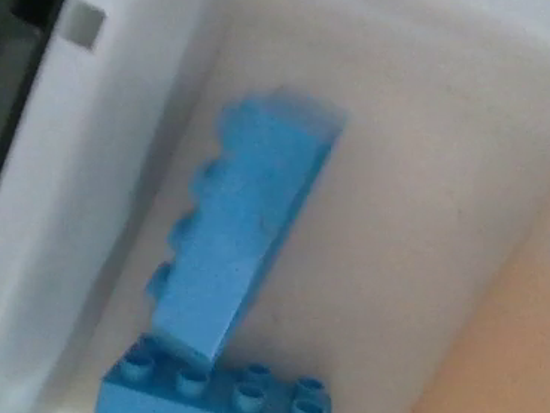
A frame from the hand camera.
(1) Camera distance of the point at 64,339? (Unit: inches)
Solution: Approximately 5.9 inches.
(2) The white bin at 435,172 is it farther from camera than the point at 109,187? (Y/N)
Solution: Y.
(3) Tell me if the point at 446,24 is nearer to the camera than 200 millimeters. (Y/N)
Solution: Y.
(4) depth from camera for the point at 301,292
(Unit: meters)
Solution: Approximately 0.175 meters.
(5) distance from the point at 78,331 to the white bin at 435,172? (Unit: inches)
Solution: Approximately 4.3 inches.
